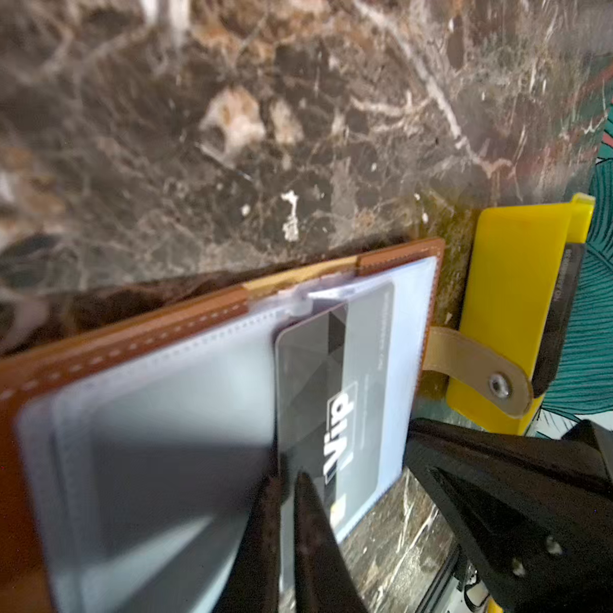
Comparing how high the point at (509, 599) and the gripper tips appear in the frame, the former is lower.
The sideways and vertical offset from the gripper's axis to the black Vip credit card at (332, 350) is 15mm to the right and 30mm up.
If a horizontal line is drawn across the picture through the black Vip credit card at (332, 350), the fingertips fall below it.
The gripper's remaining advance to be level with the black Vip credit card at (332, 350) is 21mm.
